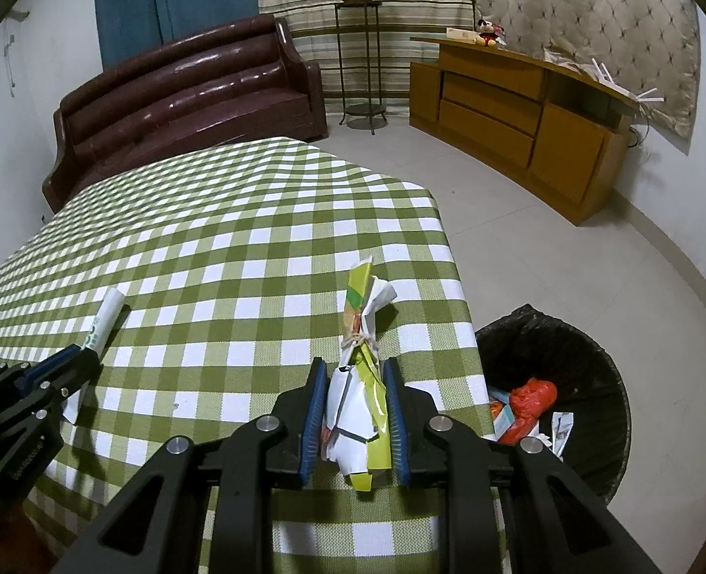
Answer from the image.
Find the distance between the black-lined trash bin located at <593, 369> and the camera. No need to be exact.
22 centimetres

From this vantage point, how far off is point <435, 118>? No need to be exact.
153 centimetres

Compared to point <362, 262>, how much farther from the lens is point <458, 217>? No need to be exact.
97 centimetres

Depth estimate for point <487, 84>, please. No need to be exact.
108 centimetres

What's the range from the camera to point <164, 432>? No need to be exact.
11 centimetres

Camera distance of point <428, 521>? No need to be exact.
8 centimetres

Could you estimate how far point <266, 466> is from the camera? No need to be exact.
6 centimetres

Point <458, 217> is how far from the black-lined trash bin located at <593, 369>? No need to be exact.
96 centimetres

